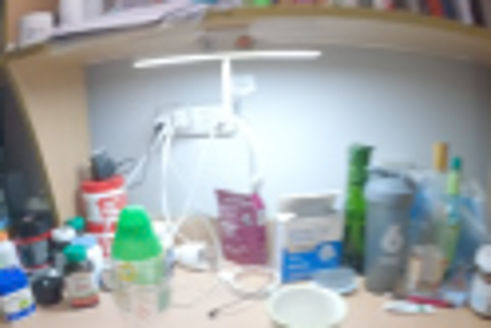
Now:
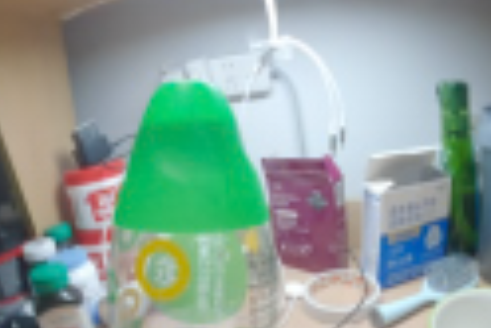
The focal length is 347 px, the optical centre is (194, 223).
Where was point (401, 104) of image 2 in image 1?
[334, 150]
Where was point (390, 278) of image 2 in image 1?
[290, 276]
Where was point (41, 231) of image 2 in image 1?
[63, 220]
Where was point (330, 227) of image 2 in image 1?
[254, 238]
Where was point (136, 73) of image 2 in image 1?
[137, 107]
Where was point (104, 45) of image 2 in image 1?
[115, 82]
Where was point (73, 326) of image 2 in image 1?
[86, 283]
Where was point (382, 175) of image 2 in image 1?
[289, 209]
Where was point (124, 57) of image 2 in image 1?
[129, 94]
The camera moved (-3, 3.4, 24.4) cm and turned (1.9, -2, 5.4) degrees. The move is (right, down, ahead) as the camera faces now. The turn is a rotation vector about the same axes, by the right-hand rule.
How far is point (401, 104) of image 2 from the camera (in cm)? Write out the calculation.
Same point in image 1: (334, 150)
Lens distortion: too large to triangulate
Depth by eye ≈ 51.6 cm
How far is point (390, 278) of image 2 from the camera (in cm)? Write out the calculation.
Same point in image 1: (290, 276)
Lens distortion: too large to triangulate
Depth by eye ≈ 37.1 cm
